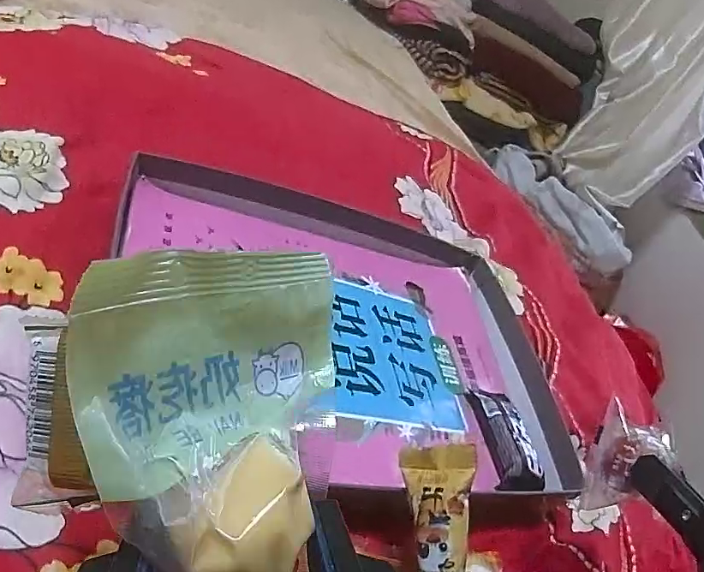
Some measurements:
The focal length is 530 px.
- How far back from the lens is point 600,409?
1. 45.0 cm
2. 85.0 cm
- 1. 45.0 cm
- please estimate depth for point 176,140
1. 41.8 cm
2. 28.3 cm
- 1. 41.8 cm
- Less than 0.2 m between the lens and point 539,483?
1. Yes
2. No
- 2. No
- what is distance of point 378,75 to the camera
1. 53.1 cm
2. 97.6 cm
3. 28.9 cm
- 2. 97.6 cm
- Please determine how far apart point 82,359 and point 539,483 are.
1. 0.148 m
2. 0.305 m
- 2. 0.305 m
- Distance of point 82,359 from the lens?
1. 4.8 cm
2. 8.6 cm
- 2. 8.6 cm
